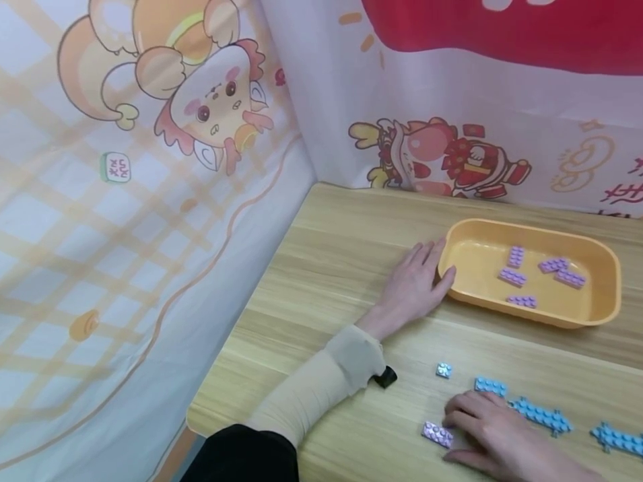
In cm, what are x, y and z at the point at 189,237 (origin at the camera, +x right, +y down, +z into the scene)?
(-21.7, -0.6, 53.7)

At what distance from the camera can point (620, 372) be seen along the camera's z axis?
44.4 centimetres

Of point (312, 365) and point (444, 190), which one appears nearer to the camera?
point (312, 365)

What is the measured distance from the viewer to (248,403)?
20.58 inches

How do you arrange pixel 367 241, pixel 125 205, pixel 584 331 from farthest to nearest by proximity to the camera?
pixel 367 241, pixel 584 331, pixel 125 205

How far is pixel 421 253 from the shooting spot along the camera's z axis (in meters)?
0.547

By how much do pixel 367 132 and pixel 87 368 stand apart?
2.084ft

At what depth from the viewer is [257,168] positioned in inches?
24.35

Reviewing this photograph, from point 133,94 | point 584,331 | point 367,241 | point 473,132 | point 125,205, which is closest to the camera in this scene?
point 133,94

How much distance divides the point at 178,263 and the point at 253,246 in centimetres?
18.7

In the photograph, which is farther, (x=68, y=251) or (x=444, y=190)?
(x=444, y=190)

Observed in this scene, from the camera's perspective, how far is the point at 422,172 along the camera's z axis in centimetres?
65.5

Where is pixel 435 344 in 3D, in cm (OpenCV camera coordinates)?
(18.2, 18.5, 51.5)

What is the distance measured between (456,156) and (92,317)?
66.1 cm

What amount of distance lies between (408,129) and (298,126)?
0.761 feet

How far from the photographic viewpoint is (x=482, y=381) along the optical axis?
47.0 centimetres

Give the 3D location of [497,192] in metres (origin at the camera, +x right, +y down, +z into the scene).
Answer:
(0.359, -0.110, 0.652)

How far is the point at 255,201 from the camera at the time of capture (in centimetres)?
65.3

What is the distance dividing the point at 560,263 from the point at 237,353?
584mm

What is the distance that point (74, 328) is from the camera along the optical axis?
0.428m

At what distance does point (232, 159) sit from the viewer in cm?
54.9

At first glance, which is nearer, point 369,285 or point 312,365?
point 312,365

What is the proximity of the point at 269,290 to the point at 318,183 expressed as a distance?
0.331 metres
